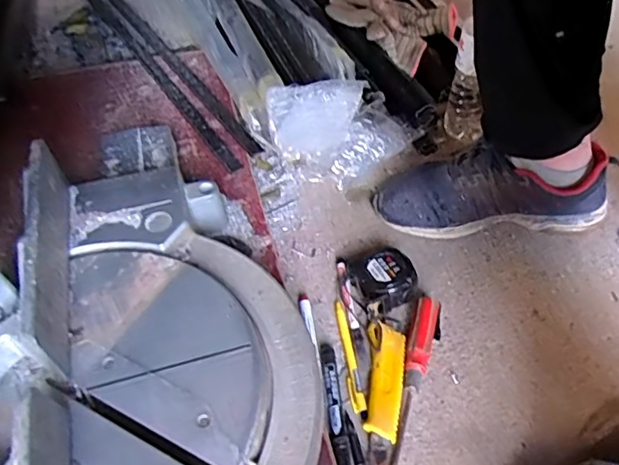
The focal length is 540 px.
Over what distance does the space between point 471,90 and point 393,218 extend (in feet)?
0.671

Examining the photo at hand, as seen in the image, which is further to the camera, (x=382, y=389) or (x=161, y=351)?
(x=382, y=389)

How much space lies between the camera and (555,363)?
0.543 m

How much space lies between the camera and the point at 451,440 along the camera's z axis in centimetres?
49.8

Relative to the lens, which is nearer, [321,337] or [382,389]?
[382,389]

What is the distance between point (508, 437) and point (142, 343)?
0.349 meters

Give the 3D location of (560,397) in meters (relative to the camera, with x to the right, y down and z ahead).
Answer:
(0.257, 0.168, 0.520)

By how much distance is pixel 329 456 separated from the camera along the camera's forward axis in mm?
460

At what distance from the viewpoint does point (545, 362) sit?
0.544m

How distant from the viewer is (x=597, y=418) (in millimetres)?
502

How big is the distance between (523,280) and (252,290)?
322mm

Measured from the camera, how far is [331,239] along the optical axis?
2.172ft

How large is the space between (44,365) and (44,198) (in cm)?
14.4

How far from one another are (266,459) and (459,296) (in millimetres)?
298

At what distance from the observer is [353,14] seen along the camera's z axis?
2.846ft

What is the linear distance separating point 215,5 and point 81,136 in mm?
273

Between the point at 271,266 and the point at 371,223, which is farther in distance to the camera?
the point at 371,223

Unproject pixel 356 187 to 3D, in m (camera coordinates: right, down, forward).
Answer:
(0.066, -0.059, 0.722)

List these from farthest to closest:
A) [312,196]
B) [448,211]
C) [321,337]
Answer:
[312,196] > [448,211] > [321,337]

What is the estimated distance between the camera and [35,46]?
2.927ft

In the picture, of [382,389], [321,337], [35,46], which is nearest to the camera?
[382,389]

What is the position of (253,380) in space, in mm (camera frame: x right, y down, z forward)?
(-44, 120, 433)

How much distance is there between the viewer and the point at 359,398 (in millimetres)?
516
